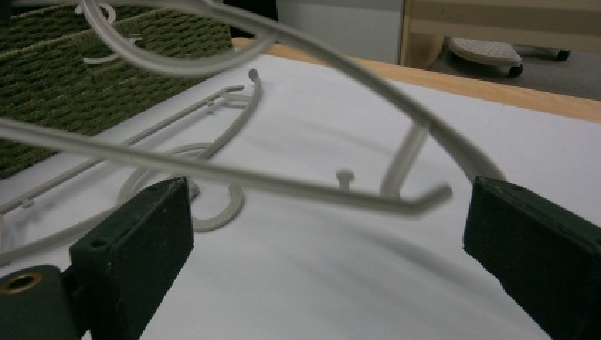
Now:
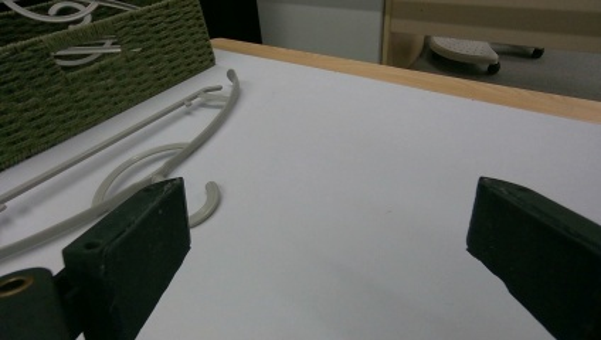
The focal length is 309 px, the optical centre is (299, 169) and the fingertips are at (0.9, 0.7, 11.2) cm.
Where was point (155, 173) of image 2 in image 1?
[178, 172]
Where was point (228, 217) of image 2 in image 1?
[252, 219]
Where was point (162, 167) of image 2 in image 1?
[185, 167]
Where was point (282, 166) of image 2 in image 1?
[306, 168]
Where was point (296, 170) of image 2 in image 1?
[320, 173]
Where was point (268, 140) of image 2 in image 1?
[291, 142]
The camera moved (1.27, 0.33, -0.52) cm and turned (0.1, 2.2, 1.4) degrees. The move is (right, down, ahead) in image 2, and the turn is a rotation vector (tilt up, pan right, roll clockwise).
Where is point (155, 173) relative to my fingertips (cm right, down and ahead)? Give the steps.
In image 1: (178, 172)
Lens distortion: small
Without the rotation = (178, 172) rotated by (-0.1, -2.2, -1.4) degrees = (164, 176)
Parallax in x = 164 - 155 = 9 px, too small to triangulate
Estimated depth ≈ 32.7 cm
Right of the camera ≈ -15.4 cm
Down from the camera ≈ 0.4 cm
Offset = (right, down, depth) - fingertips = (-15.4, 0.4, 32.7) - (0.9, 0.7, 11.2) = (-16.3, -0.3, 21.5) cm
Would closing now pinch that exact spot? no
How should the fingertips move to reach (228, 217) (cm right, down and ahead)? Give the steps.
In image 1: (252, 219)
Lens distortion: small
Without the rotation = (252, 219) rotated by (-0.1, -2.2, -1.4) degrees = (241, 221)
Parallax in x = 241 - 228 = 13 px
Pixels from centre = 241 - 299 = -58 px
Depth = (focal length · move right - pixels from centre · move ahead) / parallax = (309 · 1.27 - (-58) · (-0.52)) / 13 = (392.43 - 30.16) / 13 = 362.27 / 13 = 27.9 cm
Right of the camera = (x - centre x) · depth / focal length = (228 - 299) · 27.9 / 309 = -6.4 cm
Down from the camera = (y - centre y) · depth / focal length = (217 - 169) · 27.9 / 309 = 4.3 cm
Offset = (right, down, depth) - fingertips = (-6.4, 4.3, 27.9) - (0.9, 0.7, 11.2) = (-7.3, 3.6, 16.7) cm
Would closing now pinch that exact spot? no
